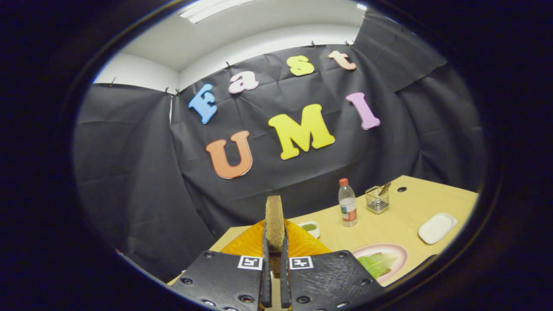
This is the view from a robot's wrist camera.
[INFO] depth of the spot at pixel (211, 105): 36.3 in
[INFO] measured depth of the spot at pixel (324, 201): 33.2 in
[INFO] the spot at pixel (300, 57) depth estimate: 34.1 in
